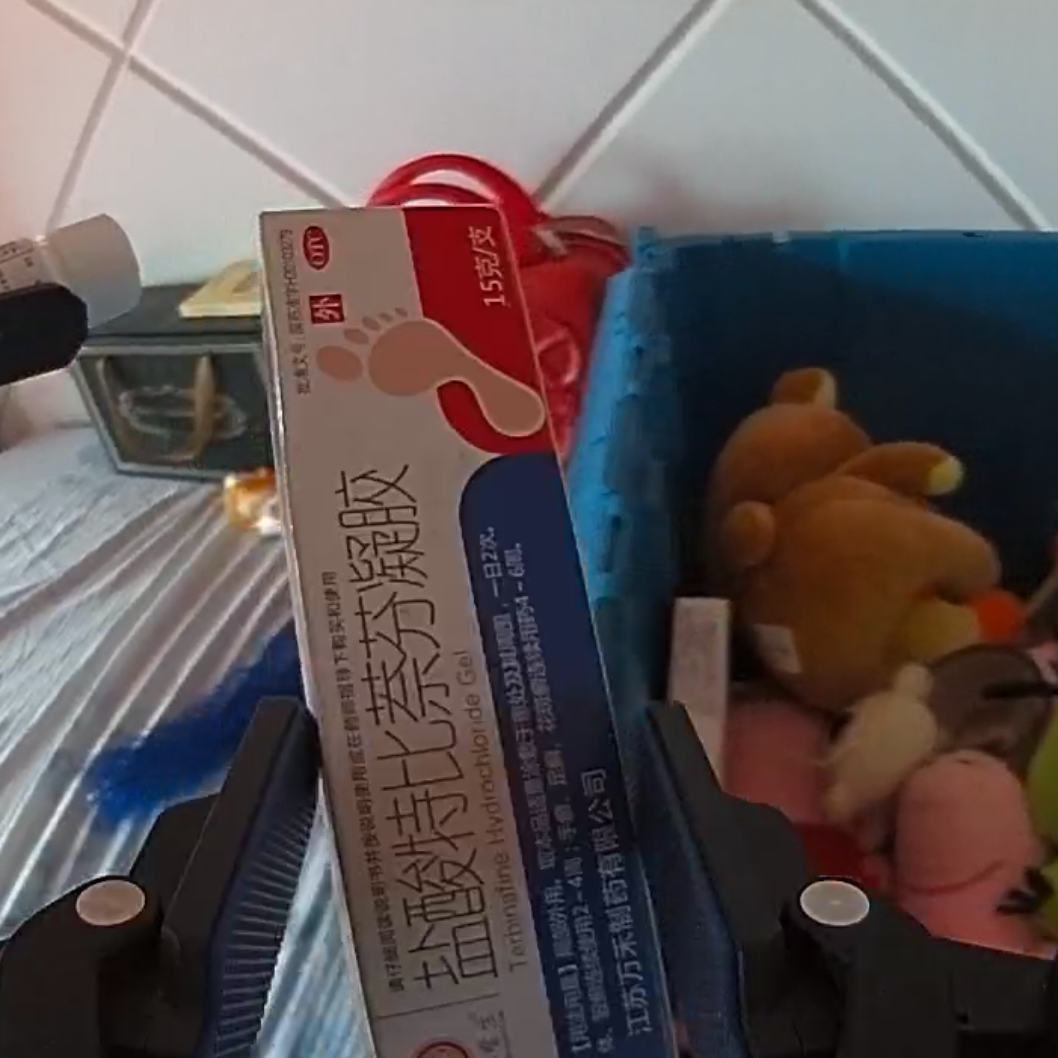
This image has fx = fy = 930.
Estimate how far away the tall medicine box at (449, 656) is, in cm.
12.0
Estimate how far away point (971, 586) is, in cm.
35.3
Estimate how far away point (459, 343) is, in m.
0.131
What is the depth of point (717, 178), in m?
0.748
